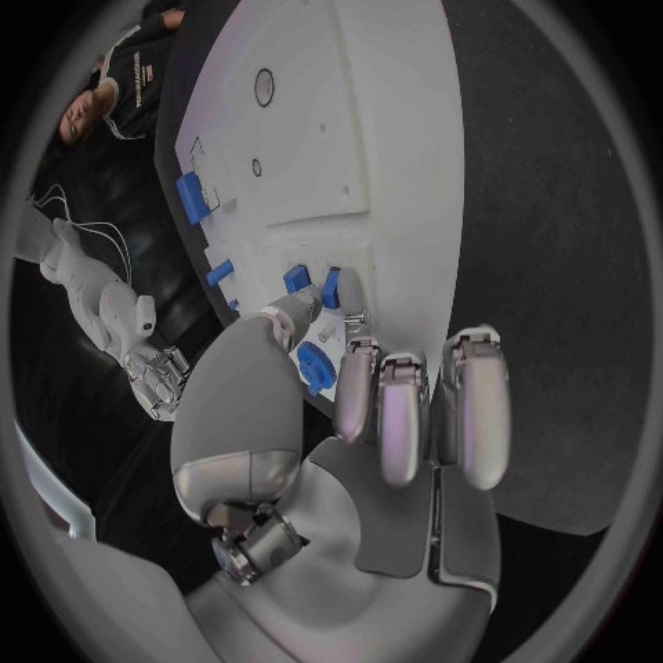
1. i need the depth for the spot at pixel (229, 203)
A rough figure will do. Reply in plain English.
Close to 182 mm.
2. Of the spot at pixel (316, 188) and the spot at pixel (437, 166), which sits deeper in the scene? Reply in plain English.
I think the spot at pixel (316, 188).
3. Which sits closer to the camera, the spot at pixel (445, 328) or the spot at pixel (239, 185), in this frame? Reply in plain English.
the spot at pixel (445, 328)
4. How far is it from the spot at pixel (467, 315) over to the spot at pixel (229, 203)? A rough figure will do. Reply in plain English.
About 248 mm, straight-line.
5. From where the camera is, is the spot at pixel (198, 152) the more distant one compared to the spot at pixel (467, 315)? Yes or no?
Yes
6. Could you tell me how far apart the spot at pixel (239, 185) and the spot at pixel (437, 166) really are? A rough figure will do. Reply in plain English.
Somewhere around 176 mm.
